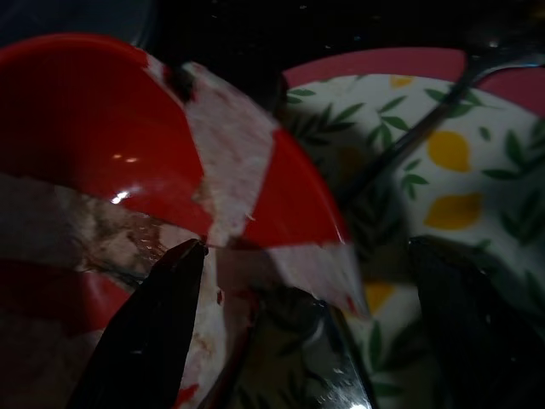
Taking 30 cm as the threshold, is the surface at (195, 193) beyond it from the camera?
no
For the surface at (379, 226) and the surface at (326, 126), whose distance to the camera is larger?
The more distant is the surface at (326, 126).
So which is further, the surface at (532, 223) or the surface at (16, 164)?
I think the surface at (16, 164).
What's the distance to the surface at (194, 372) from the camera position? A rough figure will do.
12 cm.
Distance of the surface at (194, 372) relative to the surface at (195, 193)? A rough figure will do.
Best guess: 7 cm.
What's the camera depth reading for the surface at (480, 229)? A rough figure will do.
11 cm.
What is the true 3D distance from the surface at (379, 226) to the surface at (532, 223)? A rough figure will do.
About 4 cm apart.
